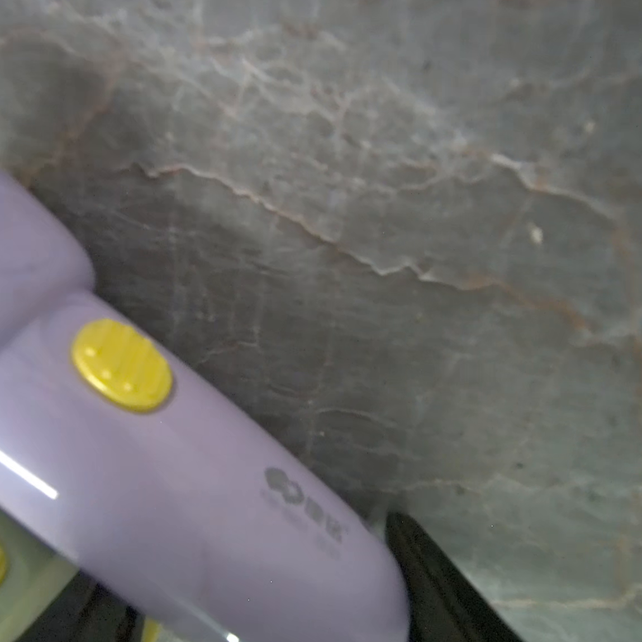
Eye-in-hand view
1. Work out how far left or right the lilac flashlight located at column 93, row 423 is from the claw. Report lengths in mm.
26 millimetres left
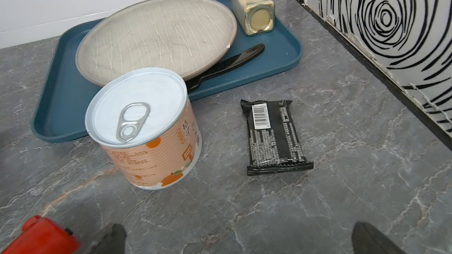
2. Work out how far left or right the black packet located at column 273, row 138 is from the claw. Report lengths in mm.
28 millimetres right
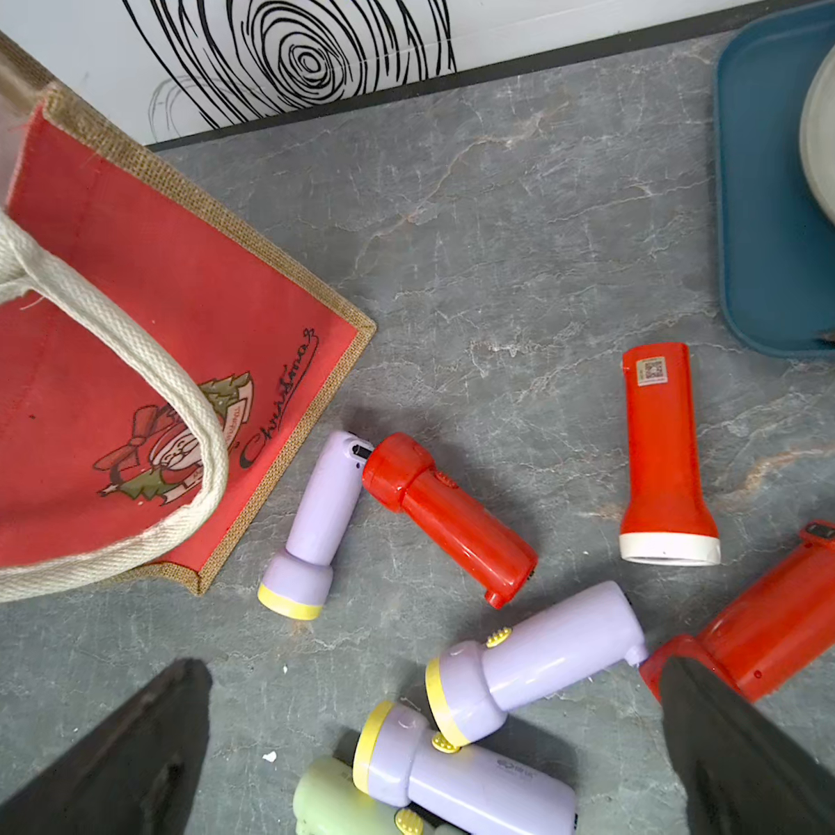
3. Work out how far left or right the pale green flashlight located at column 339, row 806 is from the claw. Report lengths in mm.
59 millimetres left
